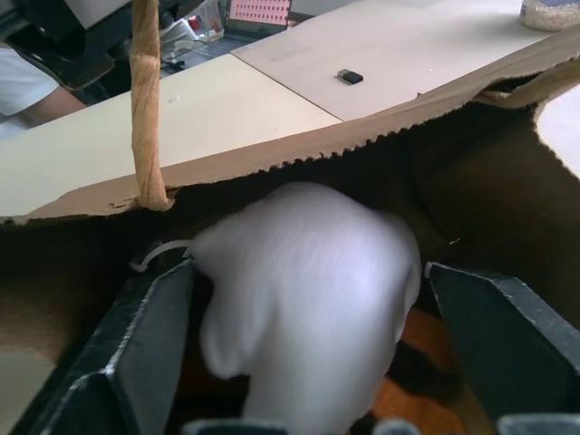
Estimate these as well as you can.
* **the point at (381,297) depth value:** 3.3 inches
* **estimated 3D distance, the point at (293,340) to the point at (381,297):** 0.9 inches
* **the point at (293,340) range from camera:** 3.0 inches
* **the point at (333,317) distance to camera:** 3.0 inches
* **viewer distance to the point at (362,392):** 3.2 inches
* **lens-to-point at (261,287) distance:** 3.1 inches
